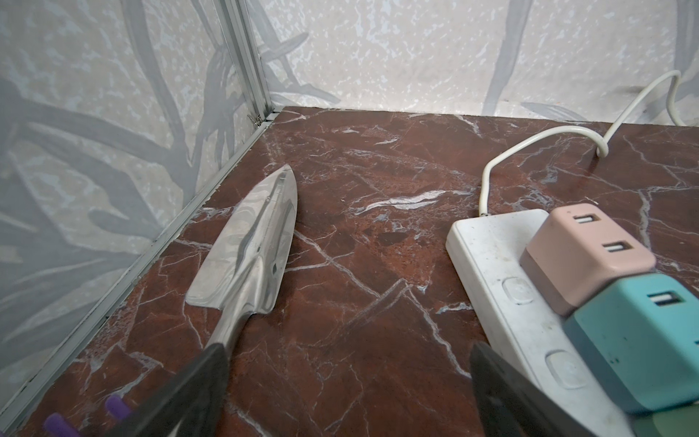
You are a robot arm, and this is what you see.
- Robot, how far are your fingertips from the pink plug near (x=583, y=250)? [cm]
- 12.2 cm.
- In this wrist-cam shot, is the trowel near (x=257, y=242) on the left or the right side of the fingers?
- Left.
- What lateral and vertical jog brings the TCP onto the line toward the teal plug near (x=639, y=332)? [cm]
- Right: 11.7 cm and up: 0.5 cm.
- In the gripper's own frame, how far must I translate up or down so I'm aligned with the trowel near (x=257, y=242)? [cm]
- Down: 2.3 cm.
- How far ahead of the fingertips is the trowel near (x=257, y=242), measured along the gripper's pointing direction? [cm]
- 11.2 cm.
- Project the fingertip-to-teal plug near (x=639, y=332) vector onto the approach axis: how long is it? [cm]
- 0.6 cm.
